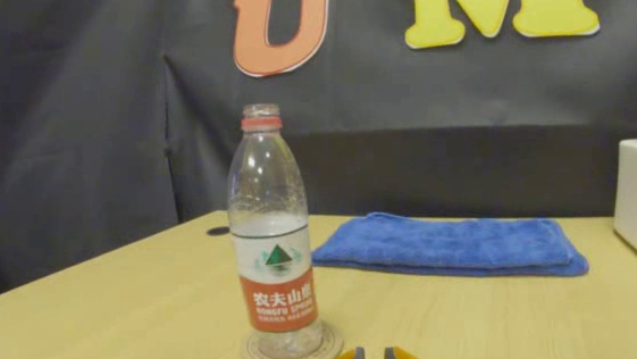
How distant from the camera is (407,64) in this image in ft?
2.143

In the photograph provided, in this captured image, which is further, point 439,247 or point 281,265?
point 439,247

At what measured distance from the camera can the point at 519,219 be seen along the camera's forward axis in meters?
0.530

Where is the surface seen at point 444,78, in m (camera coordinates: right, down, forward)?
(0.224, -0.211, 0.616)

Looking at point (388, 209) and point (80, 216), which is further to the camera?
point (80, 216)

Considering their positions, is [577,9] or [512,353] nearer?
[512,353]

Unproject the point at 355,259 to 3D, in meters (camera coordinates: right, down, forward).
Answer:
(0.049, 0.123, 0.483)

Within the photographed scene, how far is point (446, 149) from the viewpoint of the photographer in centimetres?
62.9

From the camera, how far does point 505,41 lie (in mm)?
544

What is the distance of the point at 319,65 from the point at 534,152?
48.4 centimetres

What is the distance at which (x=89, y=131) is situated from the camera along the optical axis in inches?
33.04

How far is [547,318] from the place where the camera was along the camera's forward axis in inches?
10.90

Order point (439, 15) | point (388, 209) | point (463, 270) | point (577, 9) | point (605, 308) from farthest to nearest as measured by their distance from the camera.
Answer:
point (388, 209) → point (439, 15) → point (577, 9) → point (463, 270) → point (605, 308)

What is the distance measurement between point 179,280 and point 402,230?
0.349 m

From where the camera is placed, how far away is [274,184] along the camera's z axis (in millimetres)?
245

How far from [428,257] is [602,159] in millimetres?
371

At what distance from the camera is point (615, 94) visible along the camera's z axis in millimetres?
441

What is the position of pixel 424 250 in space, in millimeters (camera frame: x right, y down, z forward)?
(138, 107, 461)

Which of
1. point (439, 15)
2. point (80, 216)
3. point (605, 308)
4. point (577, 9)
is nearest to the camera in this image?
point (605, 308)

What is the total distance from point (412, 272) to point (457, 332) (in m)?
0.151

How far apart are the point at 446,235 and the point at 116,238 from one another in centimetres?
84.3

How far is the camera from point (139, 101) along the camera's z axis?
0.945m

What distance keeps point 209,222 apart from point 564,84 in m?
0.812
